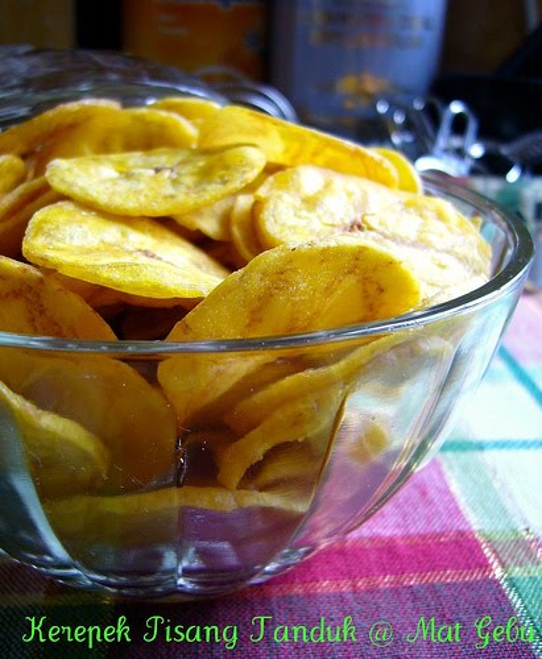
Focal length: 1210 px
1. Give me the depth of the browned banana chip at (282, 310).
approximately 11.8 inches
